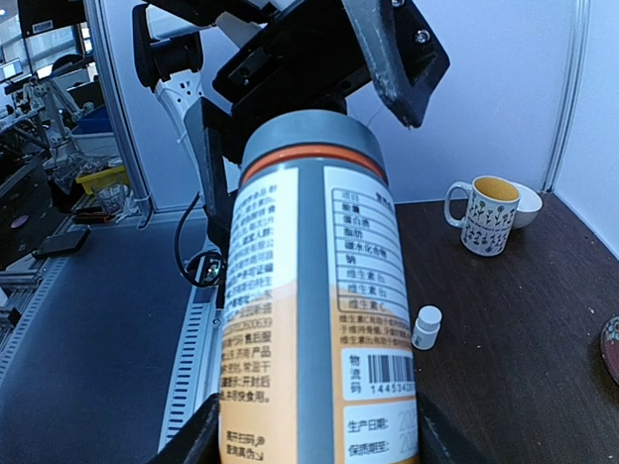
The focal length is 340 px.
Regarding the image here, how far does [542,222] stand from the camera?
0.609m

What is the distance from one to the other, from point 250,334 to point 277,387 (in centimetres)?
1.4

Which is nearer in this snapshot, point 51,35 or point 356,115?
point 356,115

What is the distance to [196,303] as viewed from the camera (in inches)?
19.78

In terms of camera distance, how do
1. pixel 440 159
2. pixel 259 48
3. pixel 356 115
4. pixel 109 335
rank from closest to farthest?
pixel 259 48
pixel 109 335
pixel 356 115
pixel 440 159

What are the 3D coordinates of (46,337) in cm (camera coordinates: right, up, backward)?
(-45.7, -18.3, -44.0)

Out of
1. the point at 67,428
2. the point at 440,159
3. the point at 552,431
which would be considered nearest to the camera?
the point at 552,431

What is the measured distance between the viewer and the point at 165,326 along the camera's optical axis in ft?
1.535

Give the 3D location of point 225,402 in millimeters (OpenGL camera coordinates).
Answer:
(-19, -39, -69)

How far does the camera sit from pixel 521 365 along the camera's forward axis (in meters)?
0.368

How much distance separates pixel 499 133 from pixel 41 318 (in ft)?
3.397

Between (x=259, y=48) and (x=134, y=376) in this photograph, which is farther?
(x=134, y=376)

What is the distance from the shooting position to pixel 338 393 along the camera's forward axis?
0.060 meters

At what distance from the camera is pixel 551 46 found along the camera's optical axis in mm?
543

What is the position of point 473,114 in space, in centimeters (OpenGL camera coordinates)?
(35.8, 25.6, -64.5)

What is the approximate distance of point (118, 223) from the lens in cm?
70.6

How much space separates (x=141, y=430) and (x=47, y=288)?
0.414 m

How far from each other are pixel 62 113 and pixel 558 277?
4.936 ft

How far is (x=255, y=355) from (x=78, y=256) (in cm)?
74.0

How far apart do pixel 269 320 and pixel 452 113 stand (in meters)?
0.708

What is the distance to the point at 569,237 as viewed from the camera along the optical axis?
0.561m

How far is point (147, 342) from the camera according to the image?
0.443 meters
